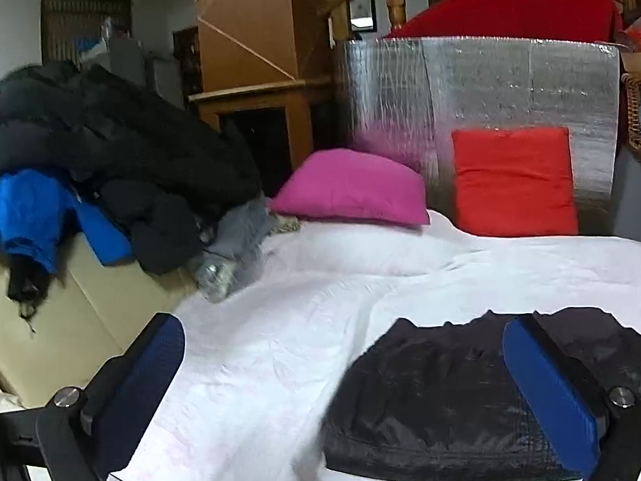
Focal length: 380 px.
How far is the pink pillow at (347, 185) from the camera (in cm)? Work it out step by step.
True size: about 35.5 cm
Endpoints: (287, 181), (425, 192)
Size in the image = sqrt((425 - 287)^2 + (192 - 181)^2) = 138 px
Depth = focal length * true size / size in the image = 380 * 35.5 / 138 = 97.8 cm
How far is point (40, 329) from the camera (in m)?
0.490
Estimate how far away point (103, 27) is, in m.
3.219
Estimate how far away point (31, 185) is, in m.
0.498
